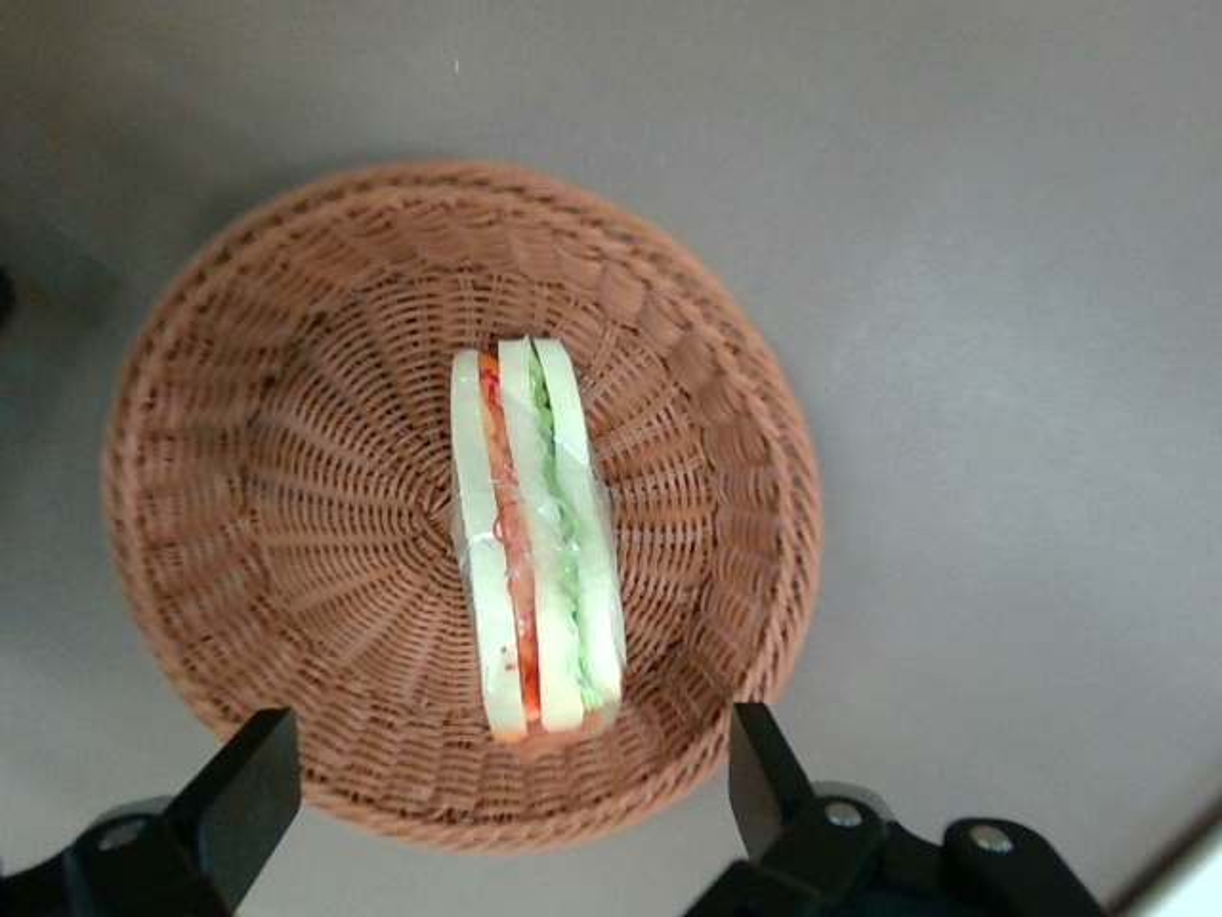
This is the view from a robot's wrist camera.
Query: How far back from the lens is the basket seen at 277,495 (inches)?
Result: Its depth is about 13.4 in.
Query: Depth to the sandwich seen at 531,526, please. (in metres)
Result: It's about 0.262 m away.
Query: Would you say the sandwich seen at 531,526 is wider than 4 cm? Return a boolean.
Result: true
